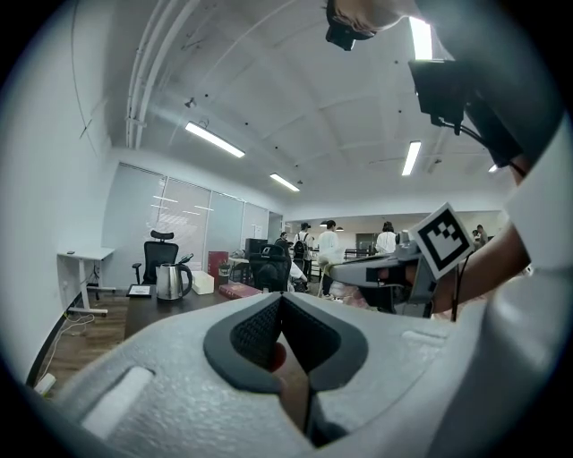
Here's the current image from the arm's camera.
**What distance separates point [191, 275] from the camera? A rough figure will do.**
72 centimetres or so.

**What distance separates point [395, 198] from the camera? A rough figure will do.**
371 centimetres or so.

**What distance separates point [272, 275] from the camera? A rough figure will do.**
154 centimetres or so.

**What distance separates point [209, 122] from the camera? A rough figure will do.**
226 centimetres or so.

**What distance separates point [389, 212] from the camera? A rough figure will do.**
379 centimetres or so.

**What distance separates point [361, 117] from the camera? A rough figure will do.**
222 centimetres or so.

